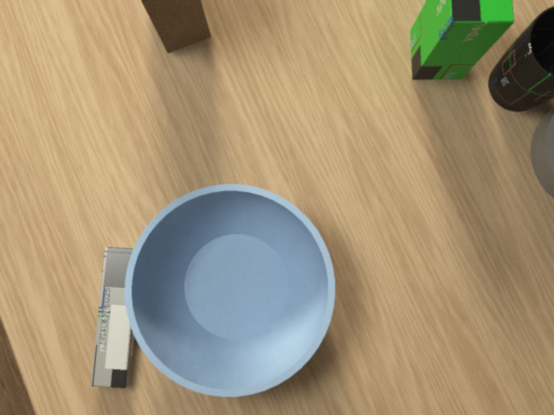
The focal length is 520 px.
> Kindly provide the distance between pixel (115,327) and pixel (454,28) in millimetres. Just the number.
321
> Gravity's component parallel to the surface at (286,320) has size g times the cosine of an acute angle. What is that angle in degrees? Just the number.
41
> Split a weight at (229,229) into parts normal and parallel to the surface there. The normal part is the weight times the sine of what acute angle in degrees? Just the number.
43
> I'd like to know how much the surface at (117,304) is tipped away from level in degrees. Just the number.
0
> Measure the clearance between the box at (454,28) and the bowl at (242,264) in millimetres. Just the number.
150
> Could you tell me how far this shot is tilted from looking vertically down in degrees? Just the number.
7
